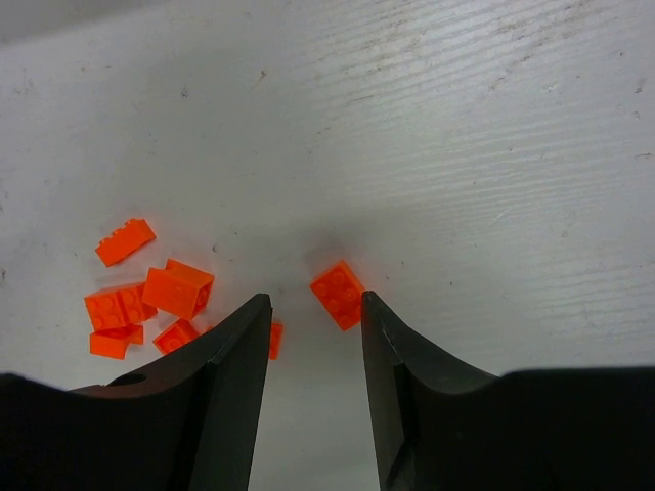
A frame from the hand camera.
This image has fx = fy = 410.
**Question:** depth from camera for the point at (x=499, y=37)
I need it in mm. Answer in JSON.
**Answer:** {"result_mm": 141}

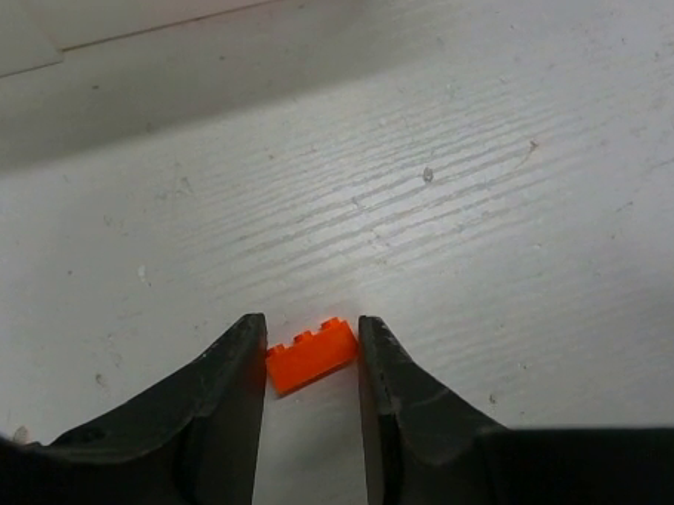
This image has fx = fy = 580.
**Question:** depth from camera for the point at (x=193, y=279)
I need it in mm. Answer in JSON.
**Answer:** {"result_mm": 157}

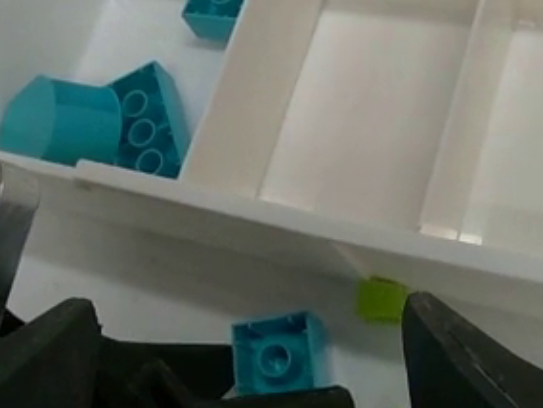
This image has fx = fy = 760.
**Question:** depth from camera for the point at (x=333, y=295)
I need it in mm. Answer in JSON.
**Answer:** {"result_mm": 303}

